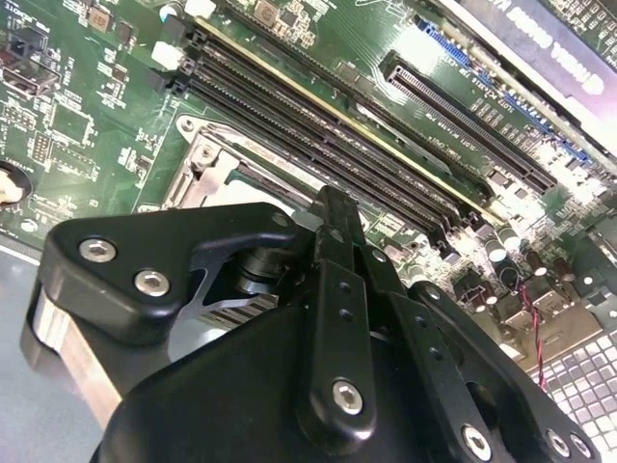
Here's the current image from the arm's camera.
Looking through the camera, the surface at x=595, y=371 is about 7.0 inches away.
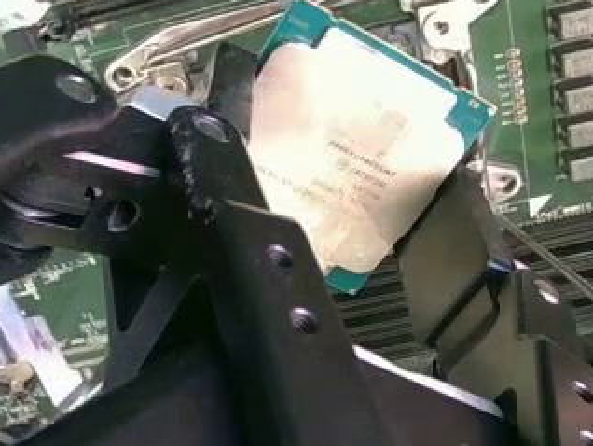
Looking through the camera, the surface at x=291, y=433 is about 2.6 inches away.
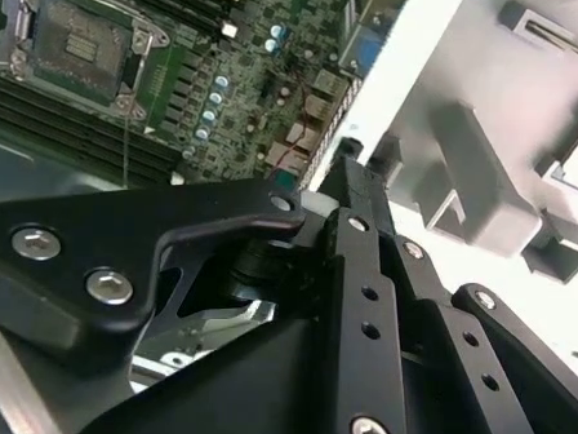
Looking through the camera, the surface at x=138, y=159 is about 14.9 inches away.
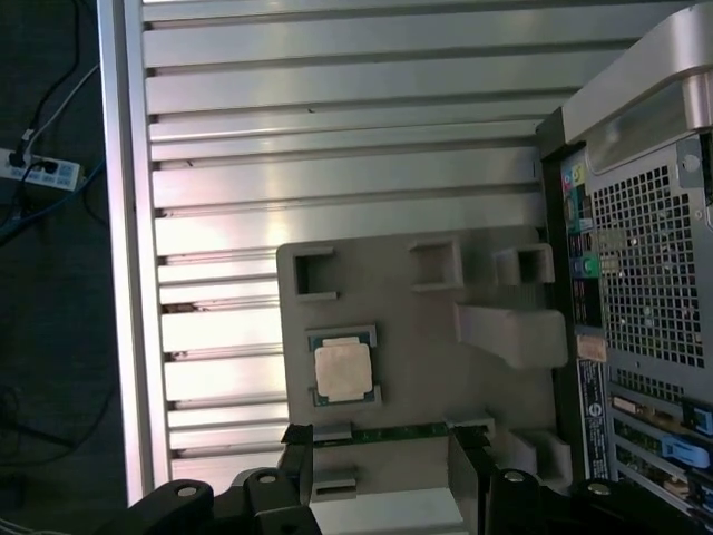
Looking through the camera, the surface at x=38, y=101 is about 45.8 inches away.
